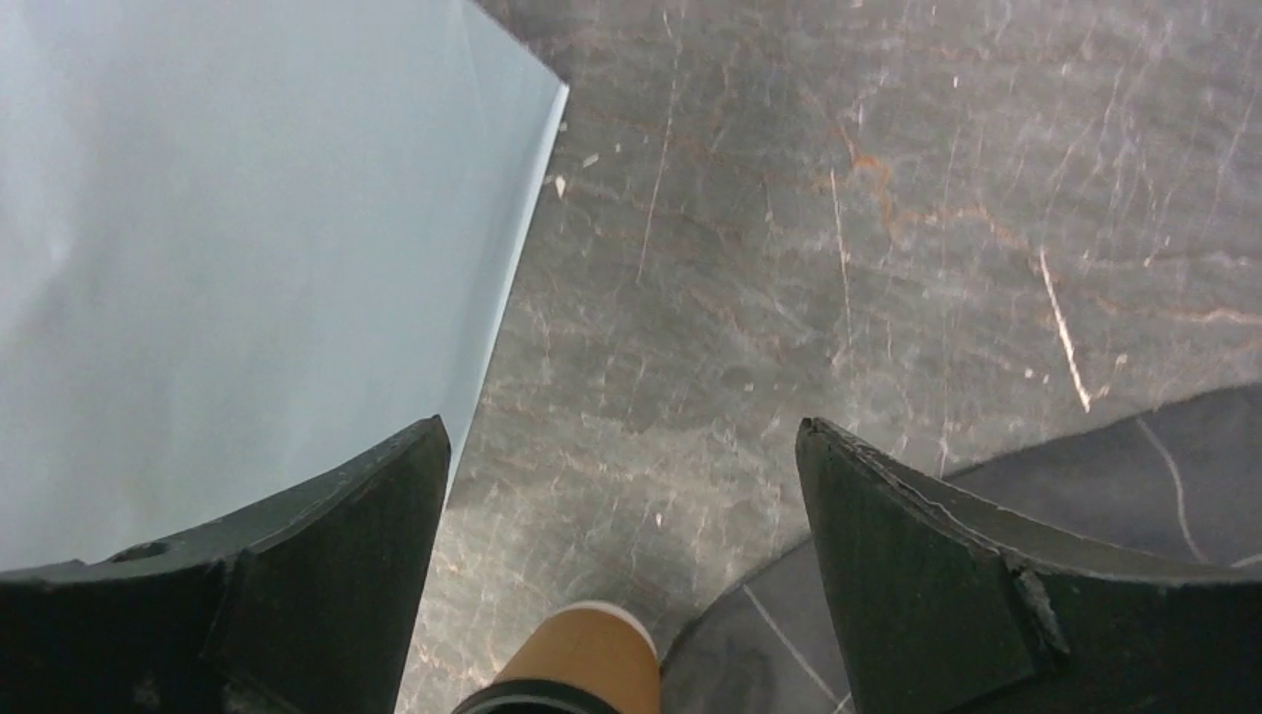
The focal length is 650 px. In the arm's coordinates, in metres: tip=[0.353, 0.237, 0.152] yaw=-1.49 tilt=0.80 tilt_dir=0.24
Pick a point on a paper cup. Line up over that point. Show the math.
Paper cup: at (581, 670)
Spot straight below the gripper: (674, 364)
Offset right in the picture ≈ -0.029 m
Offset up in the picture ≈ -0.110 m
Picture right, in the arm's axes = (cos(yaw), sin(yaw)) = (cos(-1.49), sin(-1.49)) = (0.081, -0.997)
Picture up, in the arm's axes = (-sin(yaw), cos(yaw)) = (0.997, 0.081)
Move = offset right × picture right + offset up × picture up = -0.029 × (0.081, -0.997) + (-0.110) × (0.997, 0.081) = (-0.112, 0.020) m
New position = tip + move = (0.353, 0.237) + (-0.112, 0.020) = (0.241, 0.257) m
Length of the move = √((-0.112)² + 0.020²) = 0.114 m
Lined up before the move (within 0.02 m)? 0.114 ≥ 0.02, so no
